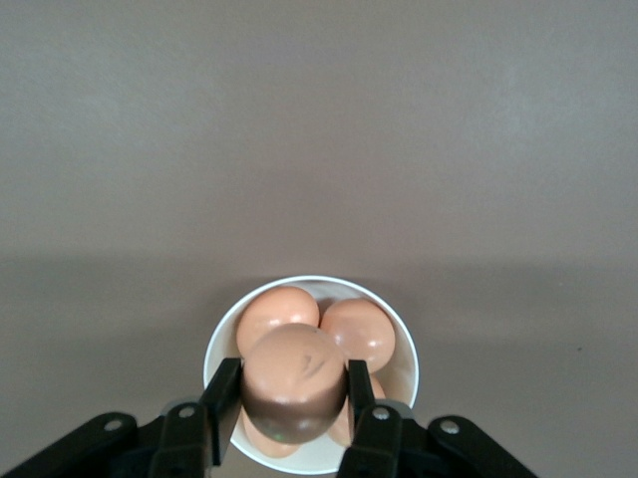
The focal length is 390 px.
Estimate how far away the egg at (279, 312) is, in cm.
22.0
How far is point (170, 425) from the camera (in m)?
0.110
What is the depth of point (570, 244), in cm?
25.1
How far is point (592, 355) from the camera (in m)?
0.263
